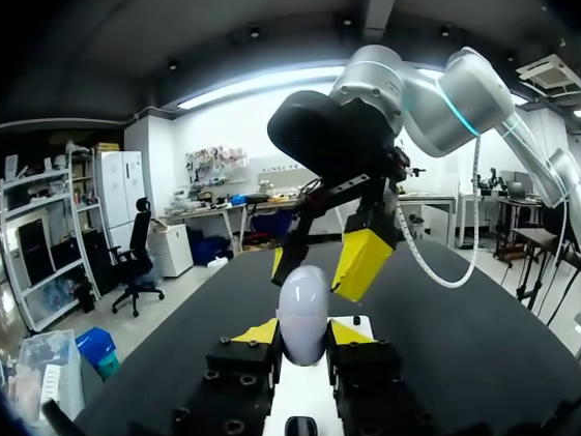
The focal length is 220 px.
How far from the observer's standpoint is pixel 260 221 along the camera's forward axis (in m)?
2.905

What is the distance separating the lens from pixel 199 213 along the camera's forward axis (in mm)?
2824

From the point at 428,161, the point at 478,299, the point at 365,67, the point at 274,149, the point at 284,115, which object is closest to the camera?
the point at 284,115

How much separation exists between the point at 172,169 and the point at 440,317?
13.419ft

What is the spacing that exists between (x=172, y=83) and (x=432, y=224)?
4.637 meters

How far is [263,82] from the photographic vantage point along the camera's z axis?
259.1 cm

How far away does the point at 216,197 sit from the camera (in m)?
3.354

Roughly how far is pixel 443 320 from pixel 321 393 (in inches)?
8.88

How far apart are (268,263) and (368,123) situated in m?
0.501

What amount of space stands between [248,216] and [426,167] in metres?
2.534

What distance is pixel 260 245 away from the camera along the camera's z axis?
109.23 inches

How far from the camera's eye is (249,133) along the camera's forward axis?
316.0 centimetres

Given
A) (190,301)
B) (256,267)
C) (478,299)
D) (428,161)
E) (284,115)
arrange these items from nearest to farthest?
(284,115) < (478,299) < (190,301) < (256,267) < (428,161)

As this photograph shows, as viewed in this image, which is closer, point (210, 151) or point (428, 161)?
point (428, 161)

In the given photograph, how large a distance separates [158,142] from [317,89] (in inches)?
106.07

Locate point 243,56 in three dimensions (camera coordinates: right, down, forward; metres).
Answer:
(-0.738, -2.425, 2.557)

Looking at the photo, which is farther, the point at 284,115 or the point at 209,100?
the point at 209,100

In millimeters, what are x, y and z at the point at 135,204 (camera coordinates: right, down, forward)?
(-2375, -265, 2724)

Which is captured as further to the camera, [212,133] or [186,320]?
[212,133]

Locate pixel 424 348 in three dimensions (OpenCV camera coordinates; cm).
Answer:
(17.6, 17.1, 21.2)

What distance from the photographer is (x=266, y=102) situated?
304.4cm

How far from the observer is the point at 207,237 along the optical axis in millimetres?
3211

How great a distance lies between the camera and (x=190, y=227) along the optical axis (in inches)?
125.80
